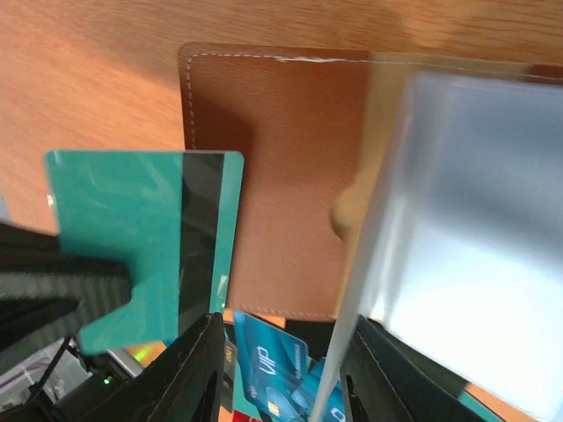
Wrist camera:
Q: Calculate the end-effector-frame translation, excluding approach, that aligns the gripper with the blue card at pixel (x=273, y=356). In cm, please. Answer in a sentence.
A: To line the gripper up with the blue card at pixel (x=273, y=356), it should move 0 cm to the left and 10 cm down.
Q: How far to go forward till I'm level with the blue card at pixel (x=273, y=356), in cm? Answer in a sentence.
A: The fingertips would draw even with the blue card at pixel (x=273, y=356) after a forward move of 8 cm.
